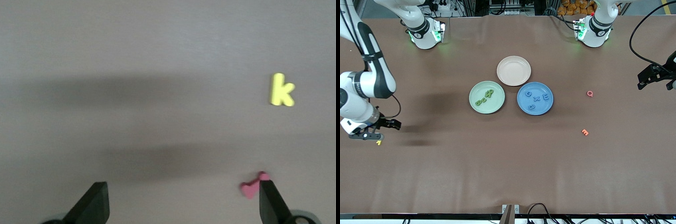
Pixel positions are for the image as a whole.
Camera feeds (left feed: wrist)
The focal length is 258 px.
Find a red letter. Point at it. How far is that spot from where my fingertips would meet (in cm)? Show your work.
Where the fingertips would meet: at (184, 185), depth: about 16.4 cm
Red letter: at (251, 188), depth: about 27.1 cm
Ahead = object depth - fingertip depth = 27.1 - 16.4 = 10.7 cm
Right of the fingertips: about 6.4 cm
Down from the fingertips: about 4.2 cm
Straight-line distance = sqrt(ahead^2 + right^2 + down^2) = sqrt(10.7^2 + 6.4^2 + 4.2^2) = 13.2 cm
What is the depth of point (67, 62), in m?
0.247
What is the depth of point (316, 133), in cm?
27.9
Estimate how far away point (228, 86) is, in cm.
26.5
